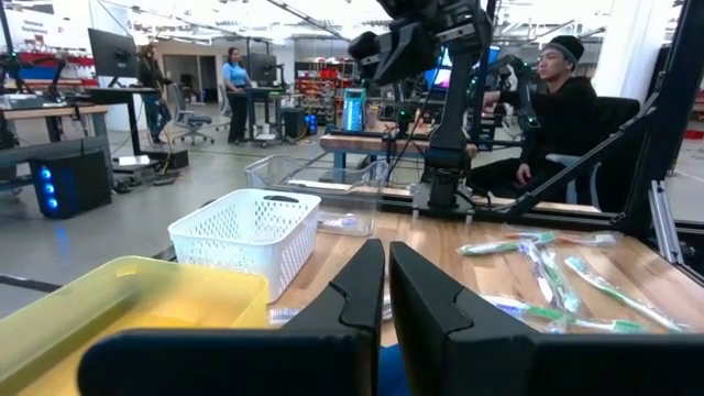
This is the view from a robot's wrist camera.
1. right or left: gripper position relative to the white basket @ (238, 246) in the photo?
Right.
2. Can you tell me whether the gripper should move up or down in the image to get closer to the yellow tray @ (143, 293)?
Down.
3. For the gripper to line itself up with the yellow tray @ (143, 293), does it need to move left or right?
Left.
